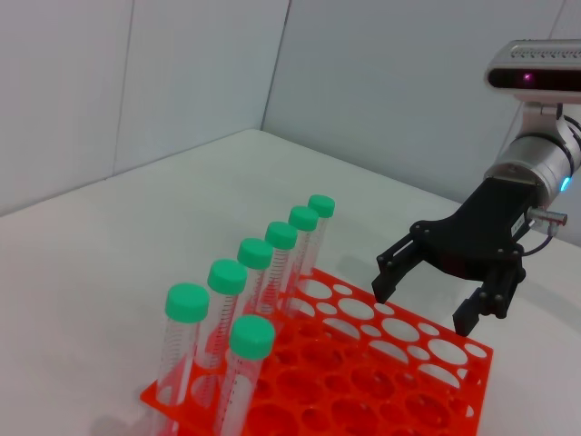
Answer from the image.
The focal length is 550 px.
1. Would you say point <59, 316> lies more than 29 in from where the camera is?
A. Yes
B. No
B
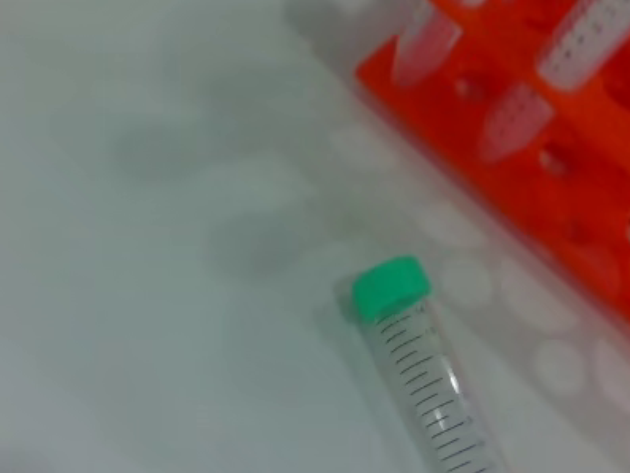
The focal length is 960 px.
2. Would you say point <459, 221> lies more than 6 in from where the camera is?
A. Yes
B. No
A
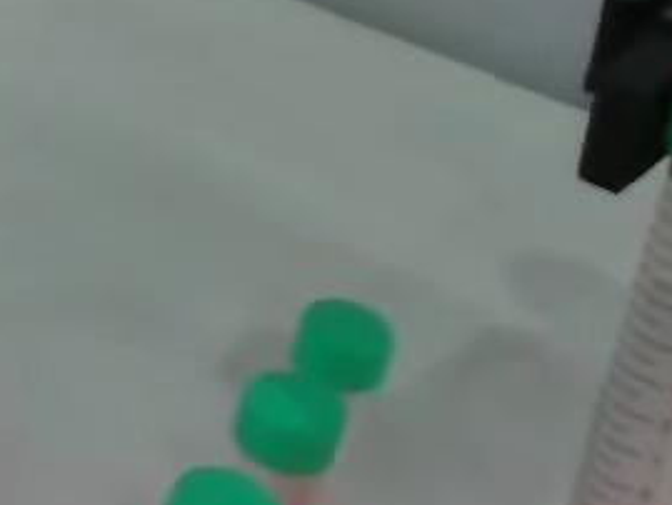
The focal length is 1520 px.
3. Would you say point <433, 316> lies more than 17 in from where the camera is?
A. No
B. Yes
B
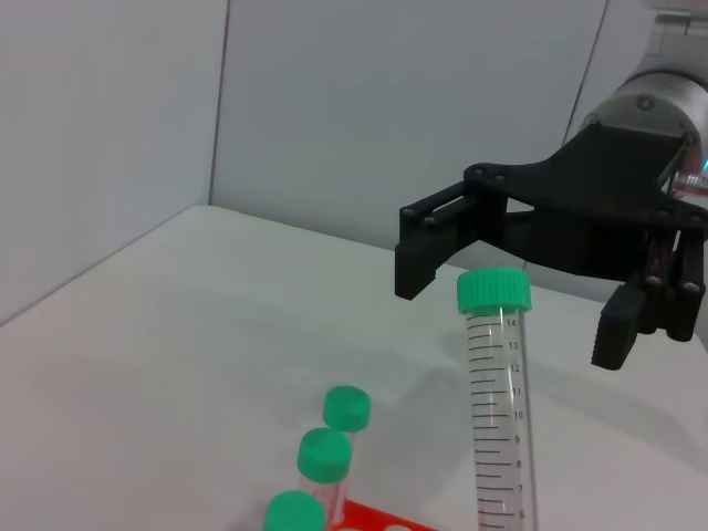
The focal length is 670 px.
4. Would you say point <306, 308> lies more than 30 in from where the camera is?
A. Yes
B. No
B
